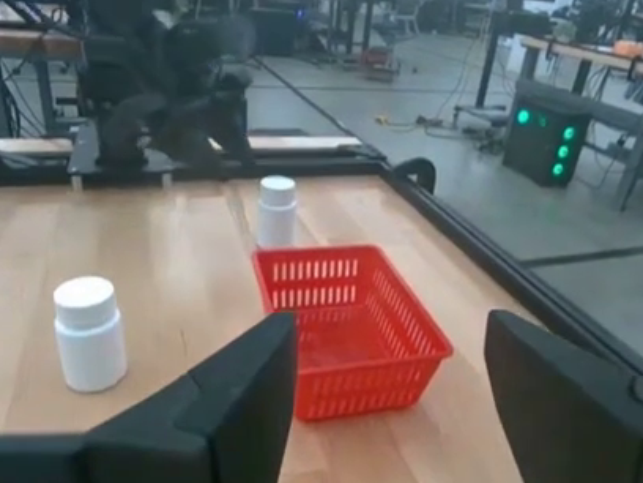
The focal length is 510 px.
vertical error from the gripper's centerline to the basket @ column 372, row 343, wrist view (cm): down by 16.0
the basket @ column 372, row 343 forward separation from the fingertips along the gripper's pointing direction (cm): 27.3
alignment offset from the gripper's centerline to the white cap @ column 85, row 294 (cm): left by 17.8, down by 8.3
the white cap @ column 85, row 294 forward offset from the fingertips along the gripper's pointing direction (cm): 20.2
